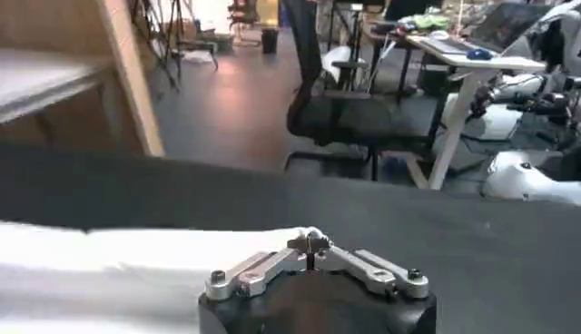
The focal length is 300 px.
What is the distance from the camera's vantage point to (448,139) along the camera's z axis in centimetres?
154.8

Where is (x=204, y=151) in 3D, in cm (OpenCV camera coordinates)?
(-67.4, -15.2, 227.2)

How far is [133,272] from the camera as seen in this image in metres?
0.283

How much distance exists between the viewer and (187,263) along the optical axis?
290 millimetres

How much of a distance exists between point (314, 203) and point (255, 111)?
2.668 meters

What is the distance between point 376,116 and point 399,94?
191.9 cm

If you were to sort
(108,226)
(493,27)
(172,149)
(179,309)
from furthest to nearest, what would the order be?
(172,149) → (493,27) → (108,226) → (179,309)

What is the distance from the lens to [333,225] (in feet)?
1.190

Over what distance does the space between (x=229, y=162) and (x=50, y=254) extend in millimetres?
1891

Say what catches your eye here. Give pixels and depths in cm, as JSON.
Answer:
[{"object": "T-shirt", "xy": [137, 258], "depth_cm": 29.4}]

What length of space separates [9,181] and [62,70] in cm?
71.5

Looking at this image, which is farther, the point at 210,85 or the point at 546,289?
the point at 210,85

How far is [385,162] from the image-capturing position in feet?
7.268

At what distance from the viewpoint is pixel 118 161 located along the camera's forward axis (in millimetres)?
465

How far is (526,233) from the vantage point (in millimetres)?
360

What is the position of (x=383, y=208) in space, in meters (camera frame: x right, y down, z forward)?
(0.121, 0.049, 0.392)

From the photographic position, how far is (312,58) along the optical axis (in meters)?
1.476
